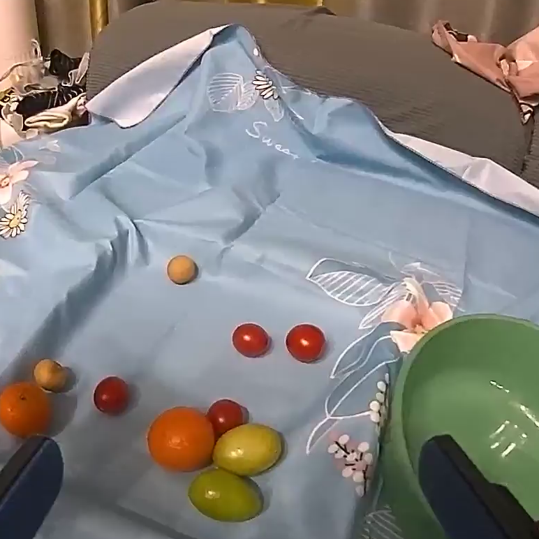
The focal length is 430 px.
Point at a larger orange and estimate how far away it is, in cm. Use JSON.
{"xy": [179, 439], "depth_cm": 26.8}
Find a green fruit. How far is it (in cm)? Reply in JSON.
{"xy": [222, 496], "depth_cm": 25.1}
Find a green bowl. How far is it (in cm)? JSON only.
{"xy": [536, 420], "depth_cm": 30.0}
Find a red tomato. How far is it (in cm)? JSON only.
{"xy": [304, 341], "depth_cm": 34.6}
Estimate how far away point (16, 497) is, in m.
0.081
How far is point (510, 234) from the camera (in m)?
0.496
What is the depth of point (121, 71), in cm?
64.4
